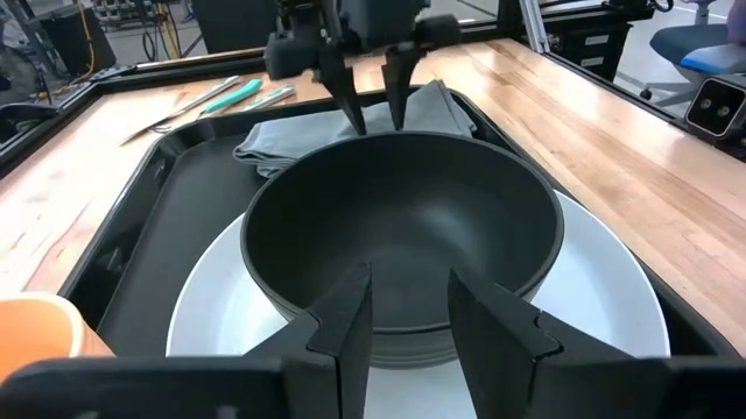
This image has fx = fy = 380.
the bowl at (401, 227) approach depth from the jaw tips = 0.135 meters
